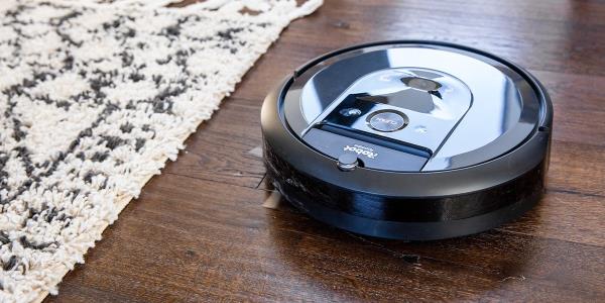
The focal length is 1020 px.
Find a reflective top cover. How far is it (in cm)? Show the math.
Location: (410, 106)
Endpoints: (279, 104), (539, 110)
Apparent size = √((539 - 279)² + (110 - 104)²) = 260 px
True size ≈ 31.8 cm
Distance = focal length · true size / apparent size = 1020 · 31.8 / 260 = 124.8 cm
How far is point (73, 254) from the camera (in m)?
1.172
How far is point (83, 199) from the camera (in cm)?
124.3
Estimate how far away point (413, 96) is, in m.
1.266
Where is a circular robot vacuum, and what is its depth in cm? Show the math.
Location: (408, 139)
Endpoints: (263, 137), (548, 143)
Apparent size = √((548 - 263)² + (143 - 137)²) = 285 px
True size ≈ 33.2 cm
Distance = focal length · true size / apparent size = 1020 · 33.2 / 285 = 118.8 cm
